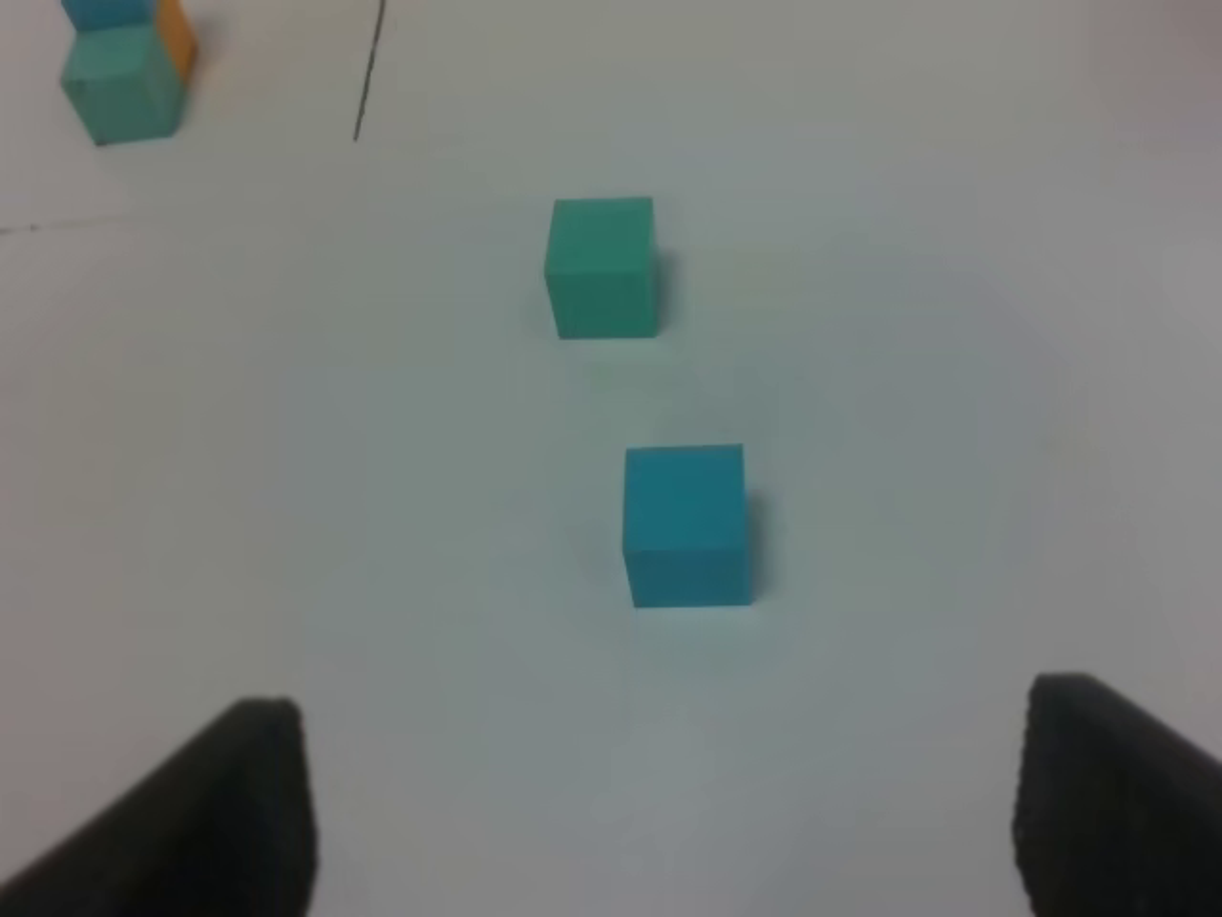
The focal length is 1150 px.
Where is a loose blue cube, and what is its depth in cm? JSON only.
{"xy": [686, 526], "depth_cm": 35.0}
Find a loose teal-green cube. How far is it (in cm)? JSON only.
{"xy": [606, 268], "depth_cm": 42.3}
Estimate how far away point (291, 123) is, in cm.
55.6
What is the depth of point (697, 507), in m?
0.353
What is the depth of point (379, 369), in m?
0.453
